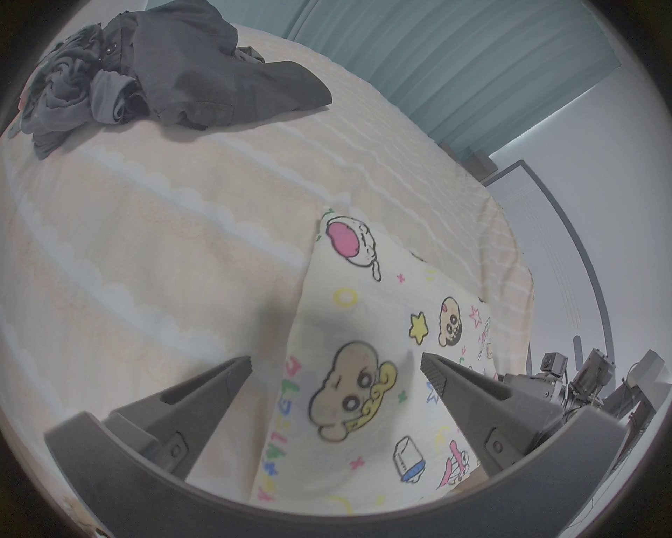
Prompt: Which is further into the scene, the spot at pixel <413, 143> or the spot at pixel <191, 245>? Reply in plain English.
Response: The more distant is the spot at pixel <413, 143>.

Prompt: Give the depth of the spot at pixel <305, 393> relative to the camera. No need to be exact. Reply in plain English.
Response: 7 centimeters or so.

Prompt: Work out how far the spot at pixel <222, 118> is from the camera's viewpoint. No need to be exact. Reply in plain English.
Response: The depth is 12 centimeters.

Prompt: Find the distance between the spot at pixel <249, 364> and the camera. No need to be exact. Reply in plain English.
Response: Its depth is about 9 centimeters.

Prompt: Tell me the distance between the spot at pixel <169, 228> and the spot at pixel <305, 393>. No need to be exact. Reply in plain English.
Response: 12 centimeters or so.

